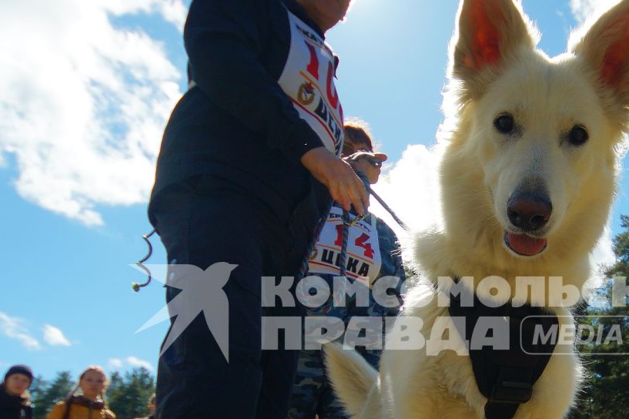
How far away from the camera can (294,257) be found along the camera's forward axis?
3005 mm

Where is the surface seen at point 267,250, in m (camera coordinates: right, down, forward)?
(-0.18, 0.18, 2.83)

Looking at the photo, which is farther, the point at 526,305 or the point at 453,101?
the point at 453,101

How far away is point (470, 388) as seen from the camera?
2.39 metres

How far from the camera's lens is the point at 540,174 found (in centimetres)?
258

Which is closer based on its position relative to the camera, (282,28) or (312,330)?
(282,28)

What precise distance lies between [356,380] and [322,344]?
0.99ft

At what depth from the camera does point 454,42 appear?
11.0ft

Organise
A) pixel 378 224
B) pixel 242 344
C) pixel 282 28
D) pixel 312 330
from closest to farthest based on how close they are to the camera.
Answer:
pixel 242 344 < pixel 282 28 < pixel 312 330 < pixel 378 224

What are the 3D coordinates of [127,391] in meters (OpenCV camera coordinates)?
(-16.23, 16.28, 61.26)

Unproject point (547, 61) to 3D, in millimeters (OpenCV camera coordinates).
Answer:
(1086, -679, 3136)

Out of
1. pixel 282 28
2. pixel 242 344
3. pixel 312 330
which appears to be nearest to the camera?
pixel 242 344

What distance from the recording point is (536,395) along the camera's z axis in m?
2.38

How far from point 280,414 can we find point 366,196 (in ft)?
3.50

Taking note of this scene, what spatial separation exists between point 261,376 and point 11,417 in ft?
21.9

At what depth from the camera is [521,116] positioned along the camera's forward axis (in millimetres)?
2913

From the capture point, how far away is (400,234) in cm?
336

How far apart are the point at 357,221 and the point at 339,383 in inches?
57.5

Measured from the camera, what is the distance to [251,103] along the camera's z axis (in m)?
2.67

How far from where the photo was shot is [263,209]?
9.10 ft

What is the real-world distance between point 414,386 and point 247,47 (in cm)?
151

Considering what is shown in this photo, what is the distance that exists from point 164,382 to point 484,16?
2217mm

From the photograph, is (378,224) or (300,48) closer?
(300,48)
